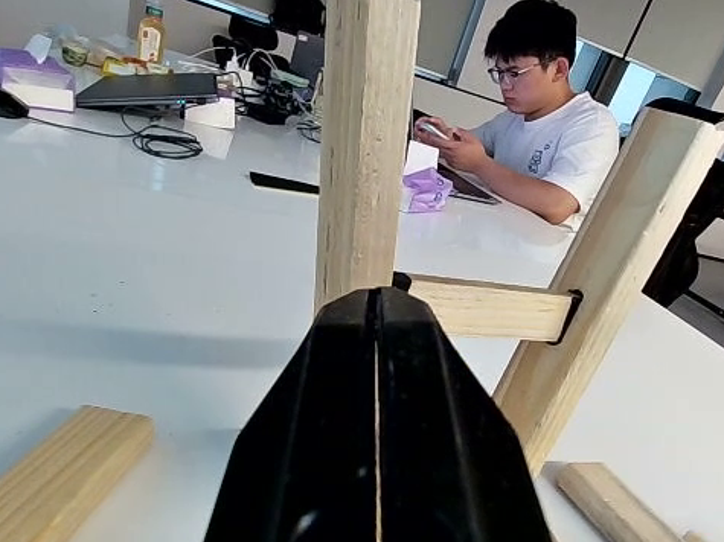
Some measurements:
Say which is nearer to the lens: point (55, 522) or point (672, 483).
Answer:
point (55, 522)
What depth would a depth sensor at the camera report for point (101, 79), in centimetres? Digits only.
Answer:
94.5
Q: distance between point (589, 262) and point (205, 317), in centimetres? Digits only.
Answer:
26.6
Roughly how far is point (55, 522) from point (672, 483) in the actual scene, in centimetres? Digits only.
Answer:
38.3
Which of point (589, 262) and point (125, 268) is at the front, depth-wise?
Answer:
point (589, 262)
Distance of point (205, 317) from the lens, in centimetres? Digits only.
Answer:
35.2
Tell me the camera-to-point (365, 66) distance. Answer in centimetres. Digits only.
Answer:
13.4
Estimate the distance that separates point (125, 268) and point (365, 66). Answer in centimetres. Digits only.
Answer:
31.8
